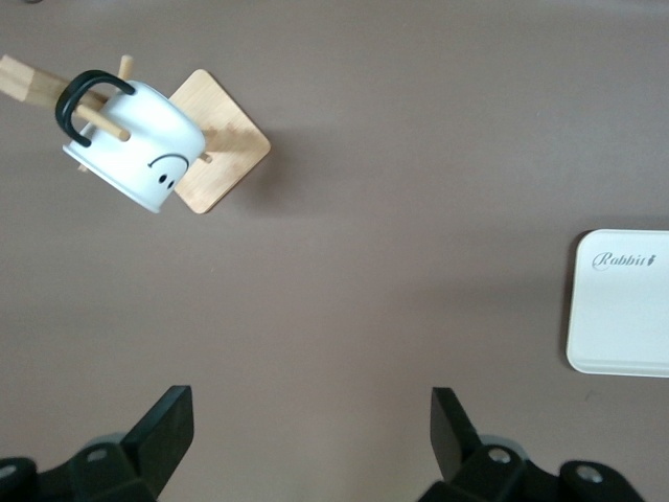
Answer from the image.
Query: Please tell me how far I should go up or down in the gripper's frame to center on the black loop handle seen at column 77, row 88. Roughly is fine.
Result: You'd move 177 millimetres up.
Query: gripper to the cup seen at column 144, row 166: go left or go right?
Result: The cup seen at column 144, row 166? left.
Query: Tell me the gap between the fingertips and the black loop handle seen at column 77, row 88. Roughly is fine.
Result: Approximately 306 millimetres.
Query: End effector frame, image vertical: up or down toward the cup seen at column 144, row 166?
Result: Up, as the camera sees it.
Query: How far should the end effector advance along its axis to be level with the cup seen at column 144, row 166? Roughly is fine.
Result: Still 186 millimetres.
